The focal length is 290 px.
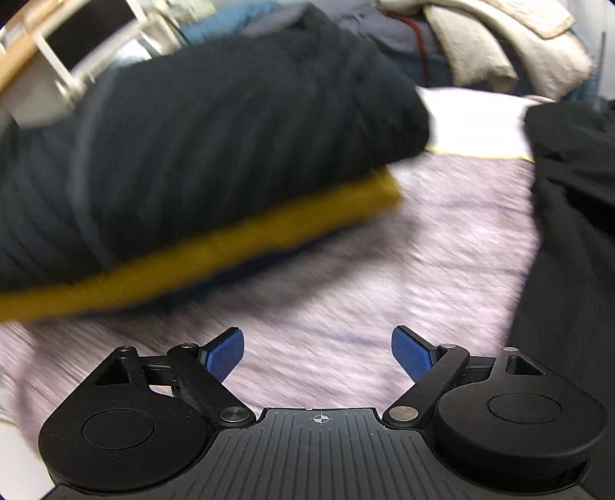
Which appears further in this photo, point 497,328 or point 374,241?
point 374,241

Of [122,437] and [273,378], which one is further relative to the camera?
[273,378]

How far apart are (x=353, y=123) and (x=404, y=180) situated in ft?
0.564

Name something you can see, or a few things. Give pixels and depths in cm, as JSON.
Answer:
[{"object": "mauve bedspread", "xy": [346, 277], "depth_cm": 28.0}]

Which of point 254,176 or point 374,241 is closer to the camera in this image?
point 254,176

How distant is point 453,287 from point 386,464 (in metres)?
0.231

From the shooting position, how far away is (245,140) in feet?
0.530

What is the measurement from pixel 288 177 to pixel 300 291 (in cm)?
13.5

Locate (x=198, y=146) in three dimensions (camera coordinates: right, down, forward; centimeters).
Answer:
(-7.3, -7.0, 15.6)

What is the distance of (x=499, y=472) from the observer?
0.037m

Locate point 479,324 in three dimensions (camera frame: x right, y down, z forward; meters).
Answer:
(0.144, 0.056, 0.224)

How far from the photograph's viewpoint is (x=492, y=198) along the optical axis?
0.911ft

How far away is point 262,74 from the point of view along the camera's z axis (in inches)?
6.61

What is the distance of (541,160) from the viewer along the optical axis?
24.6 centimetres

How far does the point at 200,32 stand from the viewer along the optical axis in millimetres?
1018

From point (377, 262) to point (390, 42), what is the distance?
717 millimetres

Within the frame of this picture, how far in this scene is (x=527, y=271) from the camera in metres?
0.230

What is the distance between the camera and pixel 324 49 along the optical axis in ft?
0.604
